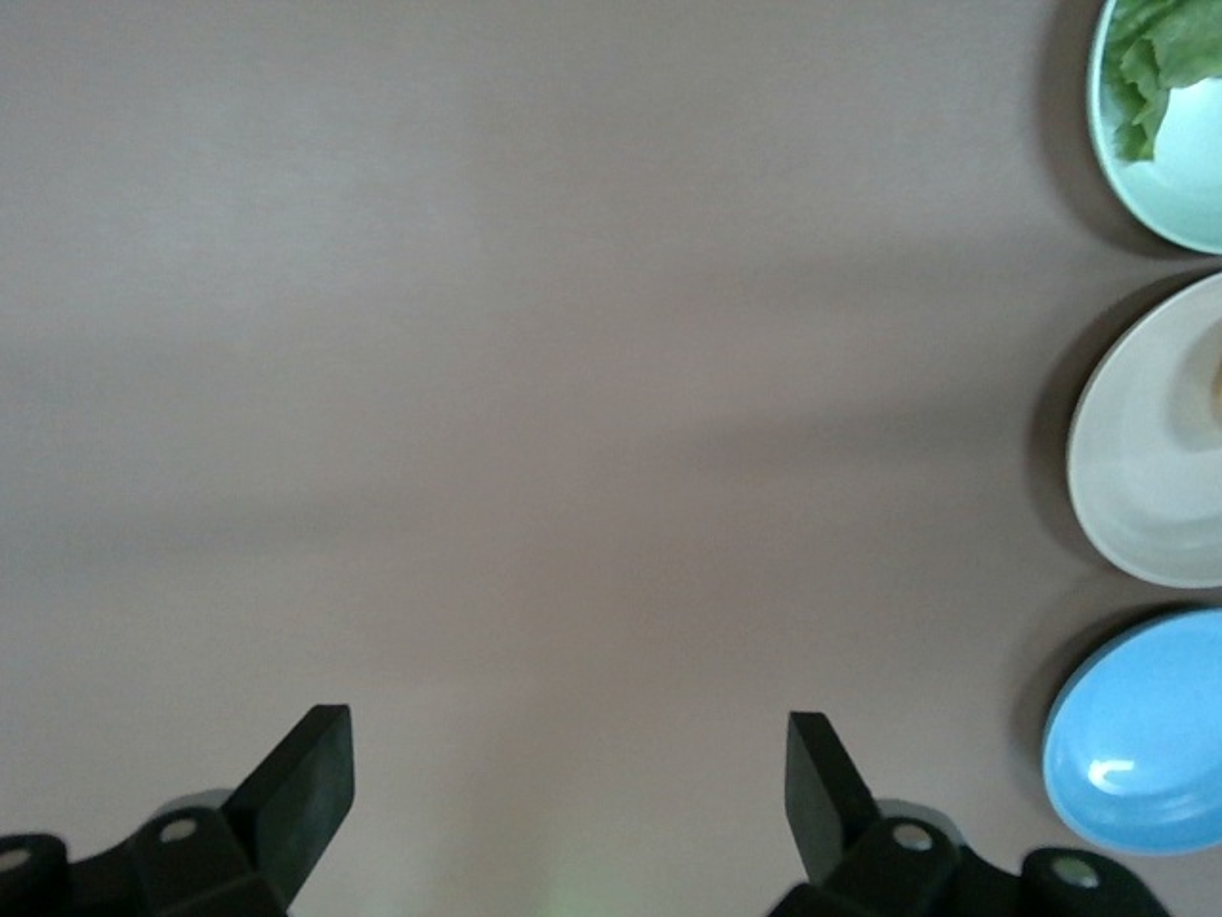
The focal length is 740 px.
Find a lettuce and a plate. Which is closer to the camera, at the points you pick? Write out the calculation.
Lettuce: at (1165, 42), depth ≈ 37.0 cm
Plate: at (1148, 419), depth ≈ 44.8 cm
Compare the depths: 37.0 < 44.8
Closer: lettuce
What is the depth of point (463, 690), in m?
0.500
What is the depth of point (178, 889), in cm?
9.0
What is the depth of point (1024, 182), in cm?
40.7
